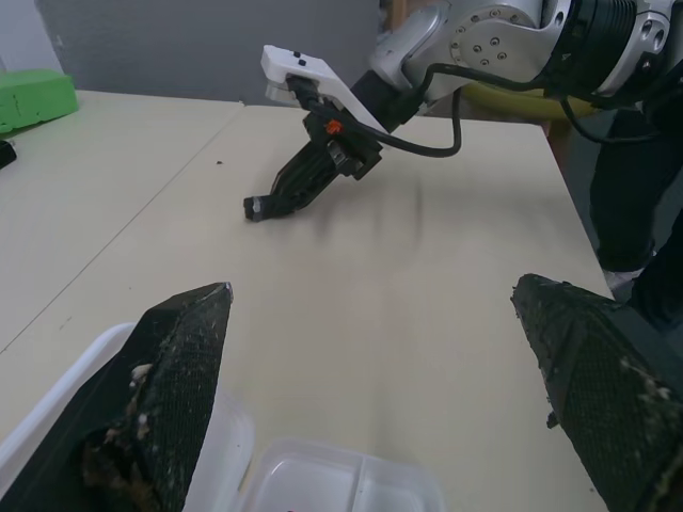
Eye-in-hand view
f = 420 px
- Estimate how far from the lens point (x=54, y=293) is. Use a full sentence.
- Measured from the camera, point (x=54, y=293) is 12.6 inches away.
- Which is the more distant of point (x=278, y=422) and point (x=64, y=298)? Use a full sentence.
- Out of point (x=278, y=422) and point (x=64, y=298), the one further from the camera is point (x=64, y=298).
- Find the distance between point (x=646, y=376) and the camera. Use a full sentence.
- The distance from the camera to point (x=646, y=376) comes out to 2.4 inches.
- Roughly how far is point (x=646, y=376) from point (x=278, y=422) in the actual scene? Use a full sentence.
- A string stretched from point (x=646, y=376) to point (x=278, y=422) would measure 7.9 inches.
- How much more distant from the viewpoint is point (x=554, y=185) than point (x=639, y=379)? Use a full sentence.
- Measured from the camera, point (x=554, y=185) sits behind point (x=639, y=379) by 14.1 inches.
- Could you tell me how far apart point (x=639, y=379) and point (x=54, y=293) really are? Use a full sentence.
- The direct distance between point (x=639, y=379) and point (x=54, y=293) works out to 14.6 inches.
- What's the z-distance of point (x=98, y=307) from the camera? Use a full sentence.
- The distance between the lens and point (x=98, y=307) is 12.1 inches.
